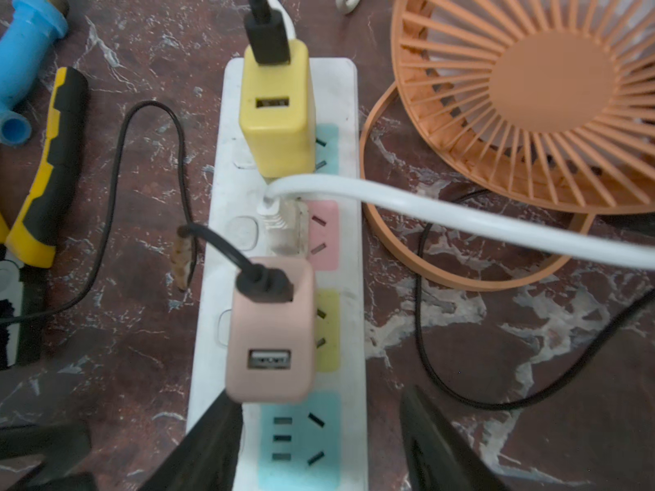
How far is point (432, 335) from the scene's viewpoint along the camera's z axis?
0.513 feet

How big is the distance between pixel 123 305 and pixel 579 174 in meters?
0.24

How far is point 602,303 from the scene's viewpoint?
0.16 m

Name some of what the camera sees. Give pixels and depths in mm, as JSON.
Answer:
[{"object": "yellow adapter", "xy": [277, 123], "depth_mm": 99}, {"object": "pink adapter", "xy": [271, 336], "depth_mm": 82}, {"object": "white plug", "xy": [281, 221], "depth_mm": 106}]

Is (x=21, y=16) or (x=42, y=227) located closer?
(x=42, y=227)

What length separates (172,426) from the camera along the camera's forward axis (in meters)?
0.14

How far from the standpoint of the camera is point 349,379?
123 mm

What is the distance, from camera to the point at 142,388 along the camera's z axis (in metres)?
0.15

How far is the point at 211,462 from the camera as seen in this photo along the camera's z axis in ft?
0.21

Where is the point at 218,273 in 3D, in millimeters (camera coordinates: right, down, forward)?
(-53, 13, 133)

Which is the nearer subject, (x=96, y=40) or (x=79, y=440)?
(x=79, y=440)

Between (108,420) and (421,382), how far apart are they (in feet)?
0.55

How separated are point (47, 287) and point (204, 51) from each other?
0.18 meters

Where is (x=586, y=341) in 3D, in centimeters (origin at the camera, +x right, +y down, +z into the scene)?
(14.3, 4.9, 15.7)

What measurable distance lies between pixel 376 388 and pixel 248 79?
15.0 centimetres

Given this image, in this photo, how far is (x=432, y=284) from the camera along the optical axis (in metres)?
0.16

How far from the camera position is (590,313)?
0.16 m

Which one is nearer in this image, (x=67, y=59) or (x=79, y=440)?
(x=79, y=440)
